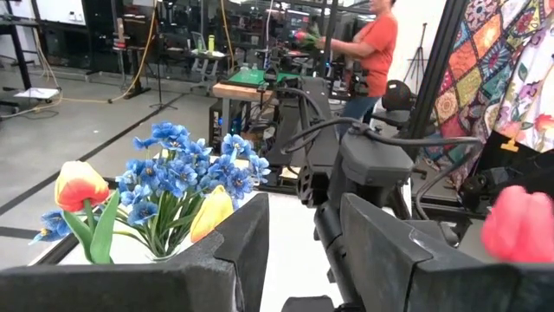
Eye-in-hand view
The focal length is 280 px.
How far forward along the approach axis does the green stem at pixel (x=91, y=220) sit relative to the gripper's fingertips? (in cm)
Something like 10.5 cm.
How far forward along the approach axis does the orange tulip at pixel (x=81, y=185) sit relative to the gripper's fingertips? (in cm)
Roughly 10.4 cm ahead of the tips.
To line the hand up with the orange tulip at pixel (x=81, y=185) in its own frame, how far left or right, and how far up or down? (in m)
Move the gripper 0.169 m left and 0.041 m down.
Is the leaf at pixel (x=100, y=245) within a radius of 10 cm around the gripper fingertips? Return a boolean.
False
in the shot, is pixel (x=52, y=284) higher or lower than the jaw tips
Pixel (x=52, y=284) is lower in the shot.
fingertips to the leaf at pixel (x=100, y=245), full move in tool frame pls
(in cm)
Using the gripper's own axes, the move from the fingertips to the leaf at pixel (x=100, y=245) is 16.3 cm left, 9.5 cm down and 10.0 cm forward.
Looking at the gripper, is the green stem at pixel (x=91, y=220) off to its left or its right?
Left for the green stem at pixel (x=91, y=220).
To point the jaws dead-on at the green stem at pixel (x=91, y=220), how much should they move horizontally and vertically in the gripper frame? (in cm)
Aligning the claw with the green stem at pixel (x=91, y=220) in the end effector's frame takes 17.0 cm left and 7.4 cm down.
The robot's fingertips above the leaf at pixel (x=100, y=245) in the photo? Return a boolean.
True.
